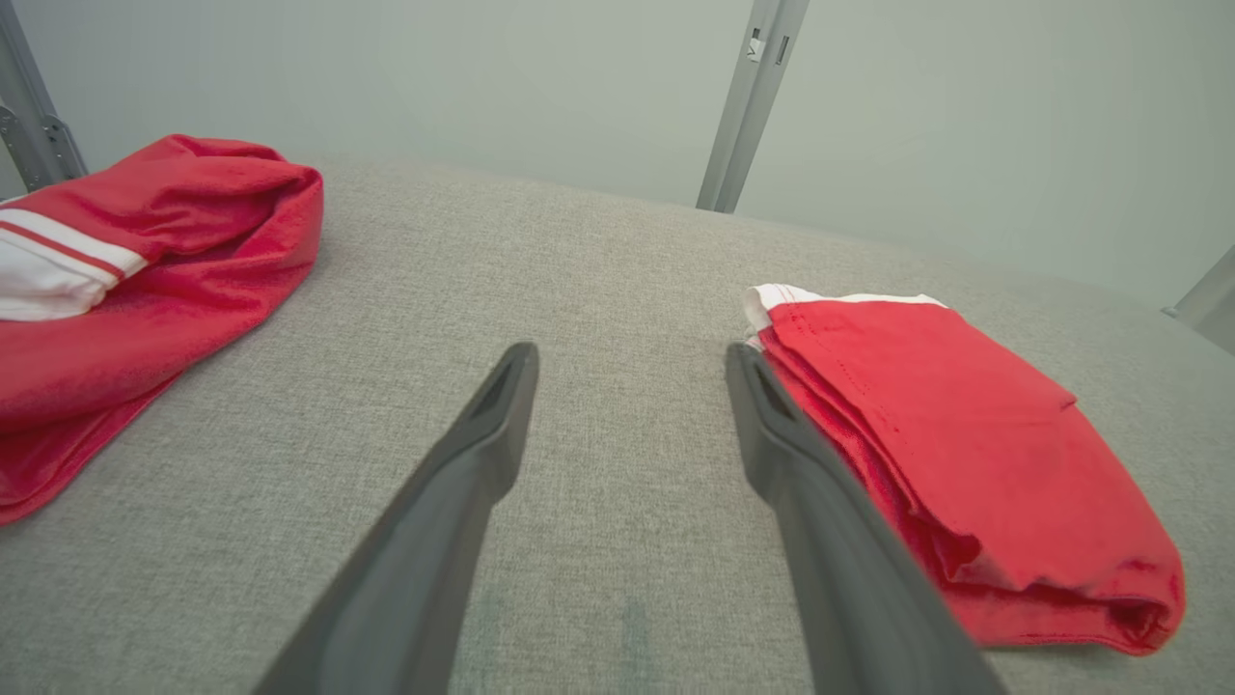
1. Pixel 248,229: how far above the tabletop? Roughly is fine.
3 cm.
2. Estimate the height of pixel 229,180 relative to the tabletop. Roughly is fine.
5 cm.
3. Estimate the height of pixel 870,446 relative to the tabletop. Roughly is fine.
4 cm.
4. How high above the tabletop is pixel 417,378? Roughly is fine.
0 cm.
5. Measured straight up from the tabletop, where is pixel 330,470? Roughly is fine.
0 cm.
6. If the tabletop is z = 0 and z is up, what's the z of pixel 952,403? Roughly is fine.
4 cm.
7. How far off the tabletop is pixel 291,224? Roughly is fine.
3 cm.
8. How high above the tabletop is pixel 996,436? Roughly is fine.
4 cm.
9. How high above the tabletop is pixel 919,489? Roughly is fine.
5 cm.
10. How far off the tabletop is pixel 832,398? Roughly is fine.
4 cm.
